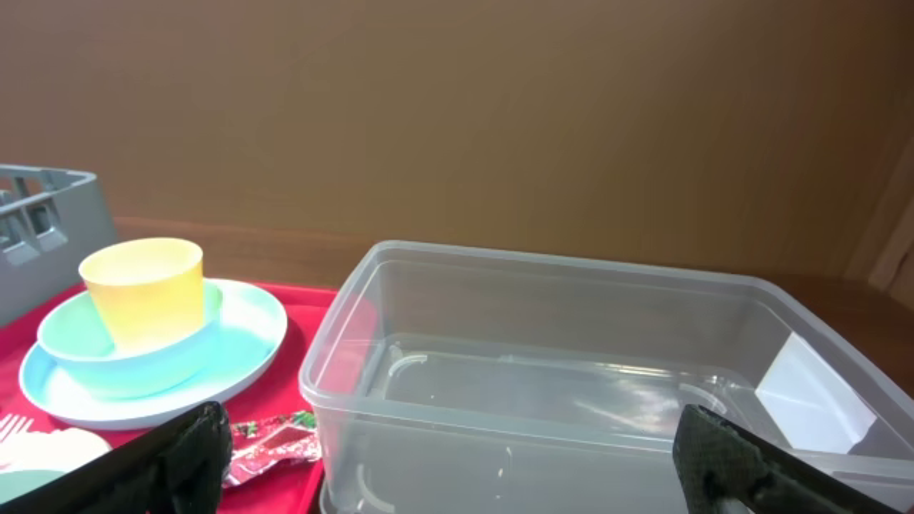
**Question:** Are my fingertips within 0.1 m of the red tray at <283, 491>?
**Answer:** no

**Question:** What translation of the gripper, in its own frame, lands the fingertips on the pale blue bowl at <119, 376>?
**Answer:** left: 0.221 m; down: 0.127 m; forward: 0.168 m

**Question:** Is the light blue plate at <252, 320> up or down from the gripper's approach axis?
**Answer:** down

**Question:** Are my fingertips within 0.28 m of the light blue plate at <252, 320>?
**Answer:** no

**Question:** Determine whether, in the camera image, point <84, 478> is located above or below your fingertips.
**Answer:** below

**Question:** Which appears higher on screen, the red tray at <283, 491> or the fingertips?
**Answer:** the fingertips

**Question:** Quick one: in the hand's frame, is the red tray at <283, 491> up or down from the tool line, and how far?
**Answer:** down: 0.168 m

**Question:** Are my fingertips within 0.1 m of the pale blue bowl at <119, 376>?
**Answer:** no

